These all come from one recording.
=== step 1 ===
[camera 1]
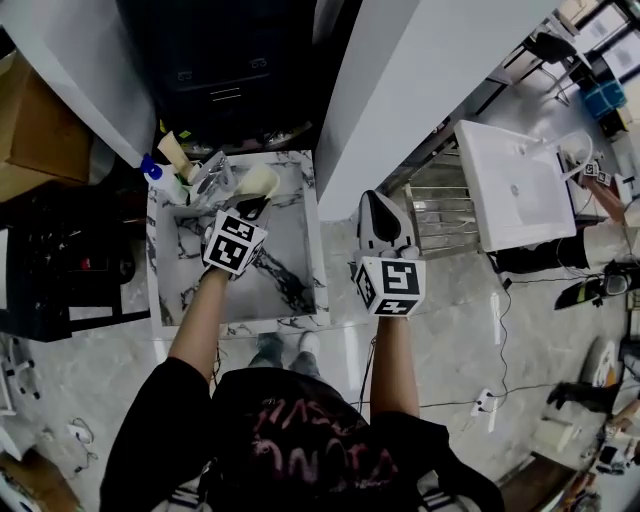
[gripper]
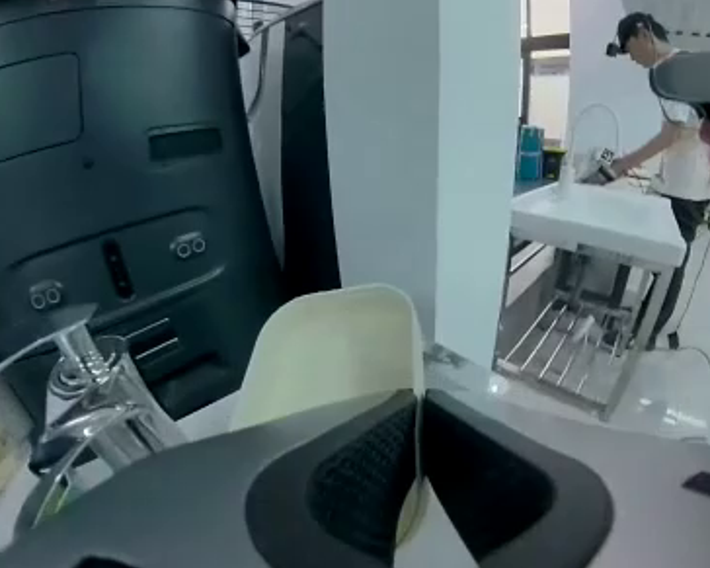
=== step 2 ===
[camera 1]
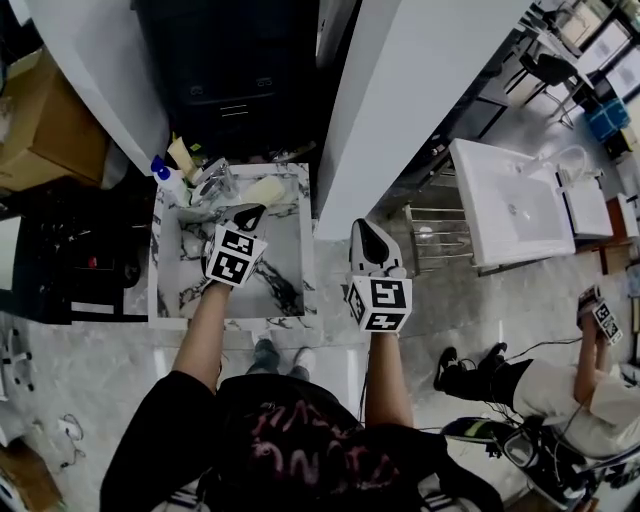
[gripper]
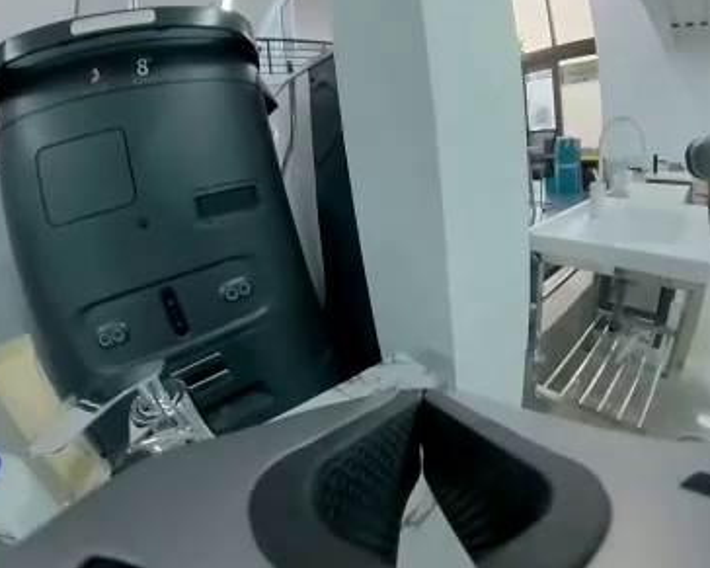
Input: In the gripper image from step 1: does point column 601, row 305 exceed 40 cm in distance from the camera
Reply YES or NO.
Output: YES
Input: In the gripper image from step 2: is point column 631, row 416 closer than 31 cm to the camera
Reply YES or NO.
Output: NO
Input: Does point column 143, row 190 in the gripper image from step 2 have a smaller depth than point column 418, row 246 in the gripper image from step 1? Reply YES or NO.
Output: NO
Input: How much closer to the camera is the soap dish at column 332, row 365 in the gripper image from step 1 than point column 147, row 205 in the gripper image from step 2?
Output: 29 cm
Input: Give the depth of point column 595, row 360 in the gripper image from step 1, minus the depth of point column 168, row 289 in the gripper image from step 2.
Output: 42 cm
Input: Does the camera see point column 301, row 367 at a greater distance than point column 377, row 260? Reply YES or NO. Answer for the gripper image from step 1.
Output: NO
